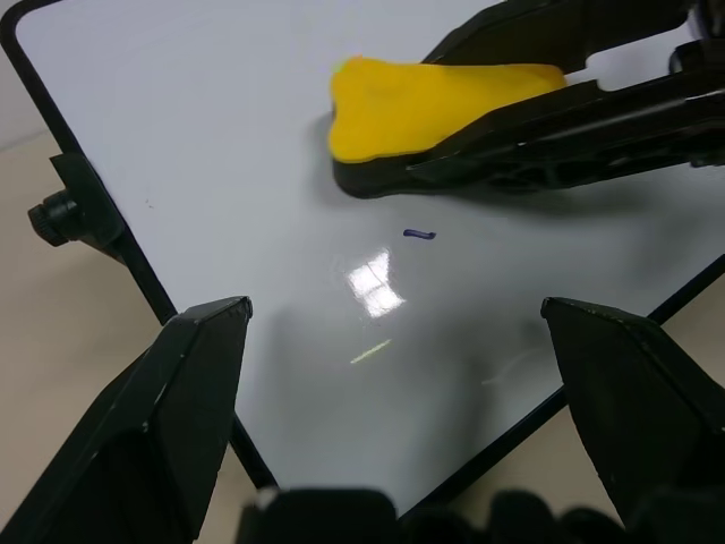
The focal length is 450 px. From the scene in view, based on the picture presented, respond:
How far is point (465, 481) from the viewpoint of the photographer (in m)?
0.114

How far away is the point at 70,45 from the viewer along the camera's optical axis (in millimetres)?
140

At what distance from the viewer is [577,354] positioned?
92 millimetres

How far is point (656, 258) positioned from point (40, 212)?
181mm

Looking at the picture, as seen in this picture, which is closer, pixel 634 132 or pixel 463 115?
pixel 634 132

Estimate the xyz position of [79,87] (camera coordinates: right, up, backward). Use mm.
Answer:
(-87, 58, -137)

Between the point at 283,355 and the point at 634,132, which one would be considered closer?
the point at 634,132

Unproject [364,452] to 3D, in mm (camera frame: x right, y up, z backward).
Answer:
(1, -46, -114)

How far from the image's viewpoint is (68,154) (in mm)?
127

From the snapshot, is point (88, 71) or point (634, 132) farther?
point (88, 71)

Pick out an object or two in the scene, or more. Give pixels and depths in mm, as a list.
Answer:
- eraser (436, 104): 124 mm

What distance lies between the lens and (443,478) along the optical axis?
114 millimetres

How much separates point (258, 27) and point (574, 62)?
102 millimetres

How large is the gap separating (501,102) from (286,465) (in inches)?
4.44

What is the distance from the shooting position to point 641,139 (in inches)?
3.85

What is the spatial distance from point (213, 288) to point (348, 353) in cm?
4.1

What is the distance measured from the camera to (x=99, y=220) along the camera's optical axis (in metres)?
0.122

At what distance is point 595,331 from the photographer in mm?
85
